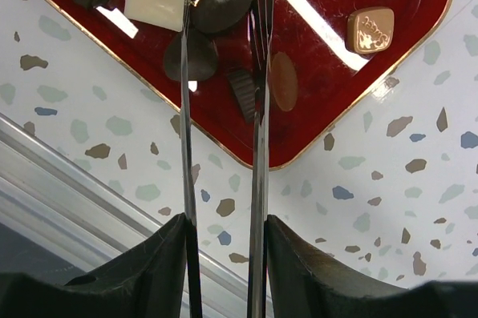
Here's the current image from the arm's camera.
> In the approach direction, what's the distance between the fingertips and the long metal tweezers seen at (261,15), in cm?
The axial distance from the jaws to the long metal tweezers seen at (261,15) is 13 cm.
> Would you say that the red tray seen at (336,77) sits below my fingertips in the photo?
No.
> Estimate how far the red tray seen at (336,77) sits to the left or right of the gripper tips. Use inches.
The lateral offset of the red tray seen at (336,77) from the gripper fingertips is 3 in to the right.
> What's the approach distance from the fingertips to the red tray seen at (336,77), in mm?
In the pointing direction, the distance still to close between the jaws and the red tray seen at (336,77) is 113 mm.
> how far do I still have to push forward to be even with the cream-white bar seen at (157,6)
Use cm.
Along the tool axis, the cream-white bar seen at (157,6) sits beyond the tool tip by 11 cm.
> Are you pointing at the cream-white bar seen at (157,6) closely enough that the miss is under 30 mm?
No.
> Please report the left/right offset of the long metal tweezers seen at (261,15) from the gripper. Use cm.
The off-center distance of the long metal tweezers seen at (261,15) from the gripper centerline is 2 cm to the right.
